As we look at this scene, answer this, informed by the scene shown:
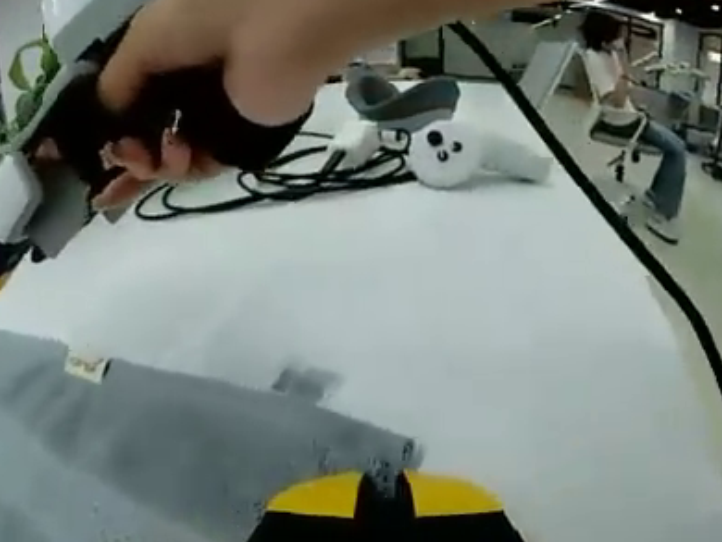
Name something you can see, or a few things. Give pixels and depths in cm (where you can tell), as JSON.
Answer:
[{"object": "white controller", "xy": [461, 158], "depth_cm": 33.4}, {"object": "small label", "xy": [86, 369], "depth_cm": 17.6}, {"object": "white table", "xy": [524, 328], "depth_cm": 18.1}, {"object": "grey towel", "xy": [62, 513]}]

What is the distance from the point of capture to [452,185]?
1.124ft

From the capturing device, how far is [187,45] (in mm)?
94

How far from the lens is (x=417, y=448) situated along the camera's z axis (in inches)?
5.15

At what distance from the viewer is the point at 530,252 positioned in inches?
9.62

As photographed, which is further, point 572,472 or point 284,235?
point 284,235

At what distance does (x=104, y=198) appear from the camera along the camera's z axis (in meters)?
0.135

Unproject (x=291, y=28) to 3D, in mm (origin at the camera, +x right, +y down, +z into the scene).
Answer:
(-19, -61, 85)

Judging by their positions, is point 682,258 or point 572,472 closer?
point 572,472

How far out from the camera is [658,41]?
13.118 ft

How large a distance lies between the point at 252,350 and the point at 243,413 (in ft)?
0.129

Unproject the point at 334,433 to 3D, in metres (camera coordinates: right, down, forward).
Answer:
(-0.011, 0.061, 0.138)

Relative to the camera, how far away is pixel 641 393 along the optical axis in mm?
136

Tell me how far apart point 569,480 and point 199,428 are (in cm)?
14.5

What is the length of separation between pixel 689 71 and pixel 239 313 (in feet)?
22.029

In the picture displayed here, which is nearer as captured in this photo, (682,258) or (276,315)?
(276,315)

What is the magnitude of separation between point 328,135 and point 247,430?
1.544 feet

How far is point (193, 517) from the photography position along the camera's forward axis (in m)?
0.109
